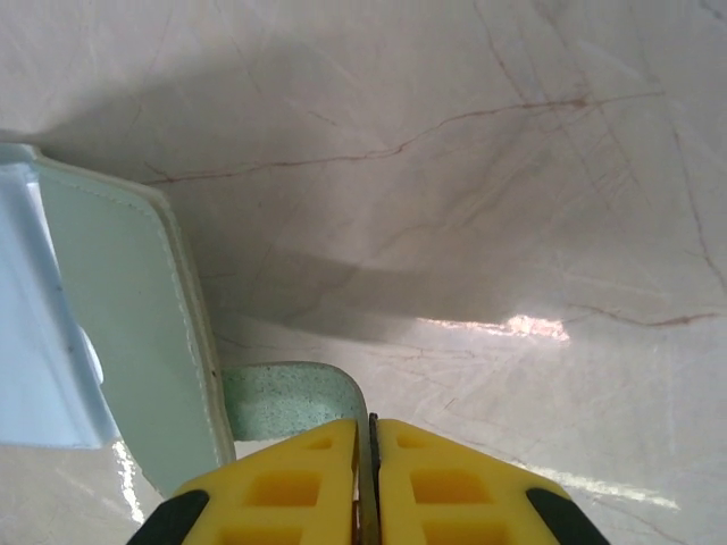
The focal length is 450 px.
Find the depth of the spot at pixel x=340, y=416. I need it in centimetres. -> about 9.5 cm
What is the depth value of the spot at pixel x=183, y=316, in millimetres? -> about 98 mm
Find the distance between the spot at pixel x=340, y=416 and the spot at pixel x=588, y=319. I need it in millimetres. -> about 62 mm
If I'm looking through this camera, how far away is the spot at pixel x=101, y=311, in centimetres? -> about 11.9 cm
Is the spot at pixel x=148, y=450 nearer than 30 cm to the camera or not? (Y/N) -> Y
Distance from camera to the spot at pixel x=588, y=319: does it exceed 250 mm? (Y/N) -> N
